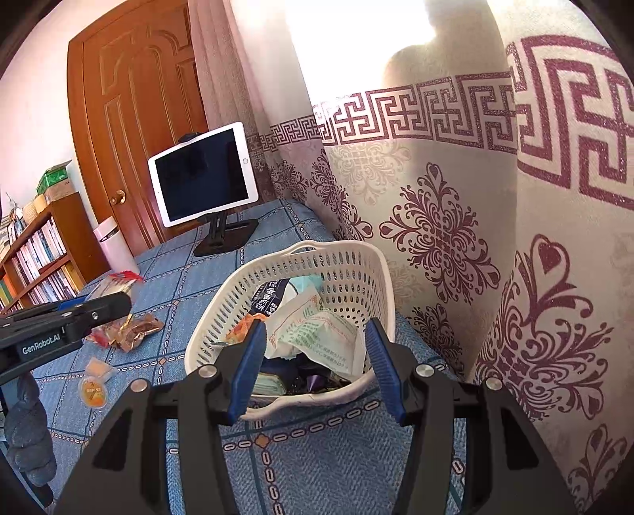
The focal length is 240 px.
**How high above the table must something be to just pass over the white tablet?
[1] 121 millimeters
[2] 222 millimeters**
[2] 222 millimeters

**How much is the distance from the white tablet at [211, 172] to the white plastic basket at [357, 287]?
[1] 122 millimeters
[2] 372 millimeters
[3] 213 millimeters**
[2] 372 millimeters

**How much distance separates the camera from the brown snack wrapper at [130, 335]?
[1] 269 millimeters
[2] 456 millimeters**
[1] 269 millimeters

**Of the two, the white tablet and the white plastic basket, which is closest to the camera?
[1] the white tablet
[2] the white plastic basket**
[2] the white plastic basket

